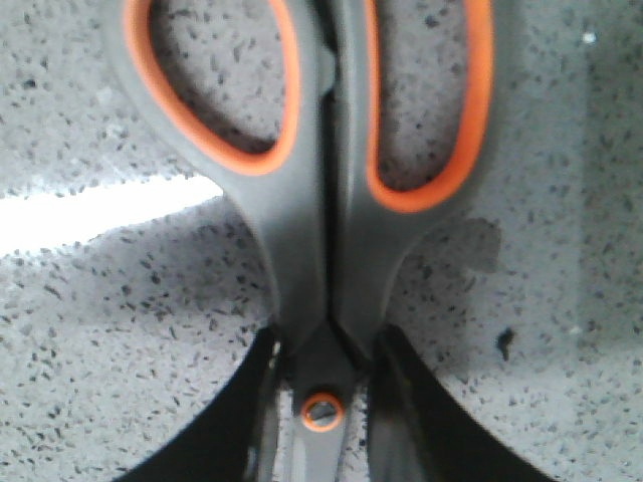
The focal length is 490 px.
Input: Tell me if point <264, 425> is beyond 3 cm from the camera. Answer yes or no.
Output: yes
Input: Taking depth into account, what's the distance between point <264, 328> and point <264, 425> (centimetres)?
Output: 3.4 cm
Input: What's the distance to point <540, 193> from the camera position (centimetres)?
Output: 11.8 cm
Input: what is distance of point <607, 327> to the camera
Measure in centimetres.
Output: 13.0 cm
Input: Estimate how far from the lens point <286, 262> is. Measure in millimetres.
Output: 110 mm
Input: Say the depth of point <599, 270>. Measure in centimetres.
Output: 12.5 cm
